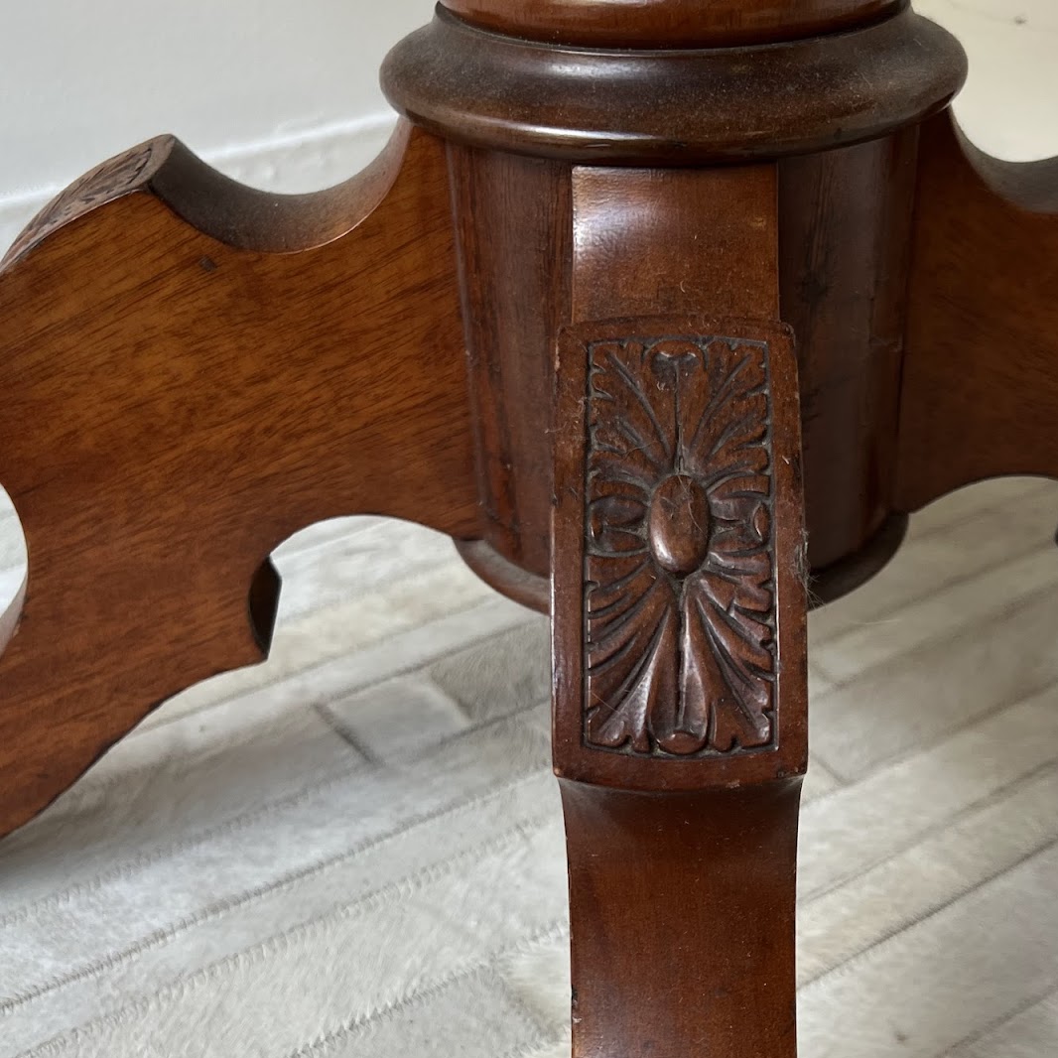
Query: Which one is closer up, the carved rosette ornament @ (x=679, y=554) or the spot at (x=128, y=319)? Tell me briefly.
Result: That's the carved rosette ornament @ (x=679, y=554).
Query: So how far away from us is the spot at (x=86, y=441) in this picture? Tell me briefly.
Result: 0.786m from the camera.
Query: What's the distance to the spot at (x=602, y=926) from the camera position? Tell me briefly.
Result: Close to 0.661m.
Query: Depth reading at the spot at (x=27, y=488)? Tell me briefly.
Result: It's roughly 0.791m from the lens.
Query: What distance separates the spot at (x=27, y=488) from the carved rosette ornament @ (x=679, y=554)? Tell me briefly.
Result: roughly 0.256m
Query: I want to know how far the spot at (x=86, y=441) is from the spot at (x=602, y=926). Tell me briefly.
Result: Looks like 0.253m.
